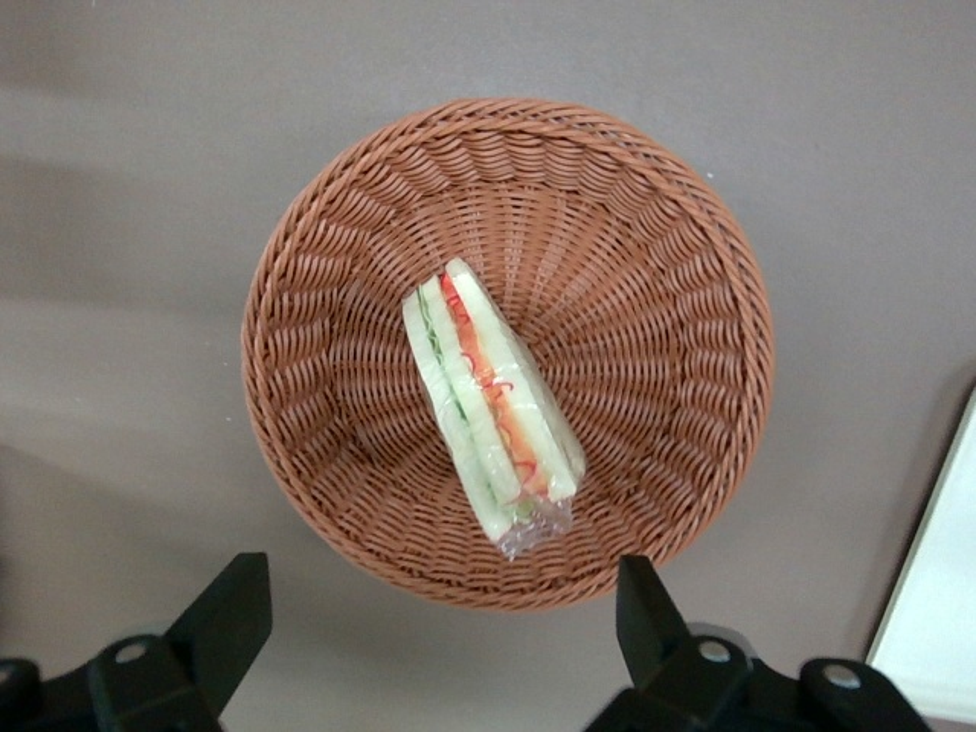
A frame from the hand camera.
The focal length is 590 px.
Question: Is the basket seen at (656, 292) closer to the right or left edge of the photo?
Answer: Right.

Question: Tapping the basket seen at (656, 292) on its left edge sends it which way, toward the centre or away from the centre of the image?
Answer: Away from the centre.

